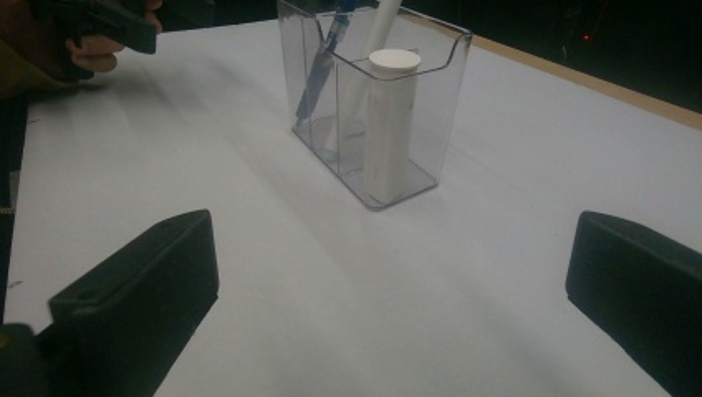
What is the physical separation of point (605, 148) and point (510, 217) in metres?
0.138

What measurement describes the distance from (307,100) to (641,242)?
0.214 metres

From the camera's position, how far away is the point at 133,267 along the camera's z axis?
0.060 meters

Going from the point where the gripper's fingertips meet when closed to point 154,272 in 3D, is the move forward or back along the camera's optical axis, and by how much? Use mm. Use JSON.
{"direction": "back", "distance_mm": 50}

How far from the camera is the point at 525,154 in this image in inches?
11.18

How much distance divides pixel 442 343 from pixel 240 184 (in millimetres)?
163

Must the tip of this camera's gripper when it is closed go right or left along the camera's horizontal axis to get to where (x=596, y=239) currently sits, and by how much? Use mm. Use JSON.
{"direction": "right", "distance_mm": 44}

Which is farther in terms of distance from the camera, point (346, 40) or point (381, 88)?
point (346, 40)

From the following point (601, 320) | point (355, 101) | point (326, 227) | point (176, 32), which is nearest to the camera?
point (601, 320)

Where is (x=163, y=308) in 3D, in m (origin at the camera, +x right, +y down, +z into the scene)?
(-0.034, 0.020, 0.065)

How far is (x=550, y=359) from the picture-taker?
0.157 meters

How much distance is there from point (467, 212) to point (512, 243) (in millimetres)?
33

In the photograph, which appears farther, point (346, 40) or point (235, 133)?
point (235, 133)

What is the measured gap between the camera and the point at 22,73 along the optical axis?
0.316 m

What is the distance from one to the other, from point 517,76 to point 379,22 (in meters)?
0.244

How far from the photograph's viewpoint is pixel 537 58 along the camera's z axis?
0.512 meters

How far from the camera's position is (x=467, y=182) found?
0.837ft

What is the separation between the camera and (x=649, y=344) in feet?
0.224

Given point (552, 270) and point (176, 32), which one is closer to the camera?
point (552, 270)

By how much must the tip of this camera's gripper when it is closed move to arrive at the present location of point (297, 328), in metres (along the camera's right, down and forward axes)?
(-0.034, 0.054, 0.054)

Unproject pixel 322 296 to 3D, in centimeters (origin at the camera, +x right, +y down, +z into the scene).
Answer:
(-1.4, 4.9, 18.0)

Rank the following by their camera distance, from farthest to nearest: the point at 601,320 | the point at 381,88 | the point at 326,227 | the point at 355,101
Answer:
the point at 326,227 → the point at 355,101 → the point at 381,88 → the point at 601,320

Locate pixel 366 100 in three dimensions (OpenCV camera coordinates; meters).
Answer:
(0.008, -0.051, 0.185)

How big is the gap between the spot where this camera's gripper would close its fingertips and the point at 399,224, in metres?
0.111

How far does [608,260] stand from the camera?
2.95 inches

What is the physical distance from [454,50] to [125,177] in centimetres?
22.9

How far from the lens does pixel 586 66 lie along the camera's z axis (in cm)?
180.5
